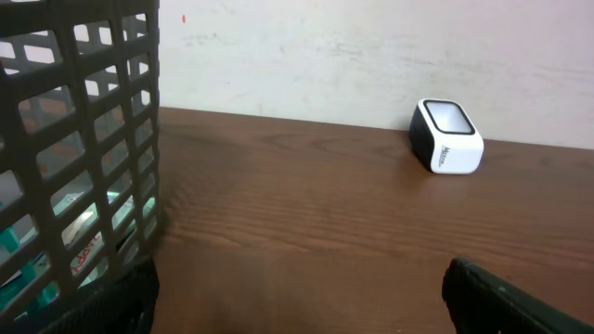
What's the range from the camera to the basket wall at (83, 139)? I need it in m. 0.152 meters
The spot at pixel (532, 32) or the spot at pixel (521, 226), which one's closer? the spot at pixel (521, 226)
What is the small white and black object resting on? It is resting on the brown wooden table, near the wall.
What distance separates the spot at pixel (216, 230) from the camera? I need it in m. 0.337 meters
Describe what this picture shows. A brown wooden surface against a white wall holds a dark lattice-sided basket with some items inside on the left and a small white and black object towards the back right, with dark gripper tips at the bottom edge.
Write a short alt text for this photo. A dark plastic basket and a small white and black object on a brown wooden table.
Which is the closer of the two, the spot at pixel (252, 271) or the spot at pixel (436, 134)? the spot at pixel (252, 271)
